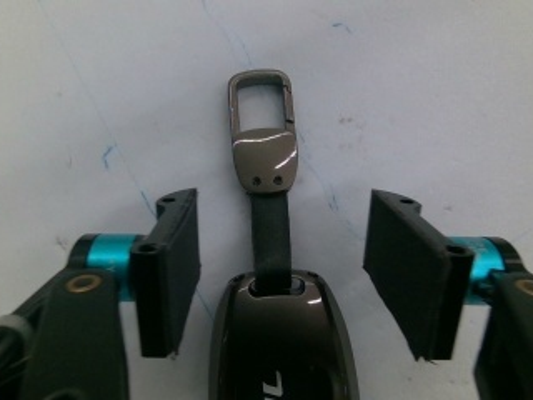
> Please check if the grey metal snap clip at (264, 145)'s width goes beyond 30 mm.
no
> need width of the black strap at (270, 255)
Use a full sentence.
The estimated width of the black strap at (270, 255) is 10 mm.
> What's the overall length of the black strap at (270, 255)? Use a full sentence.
In the real world, the longest dimension of the black strap at (270, 255) is about 30 mm.
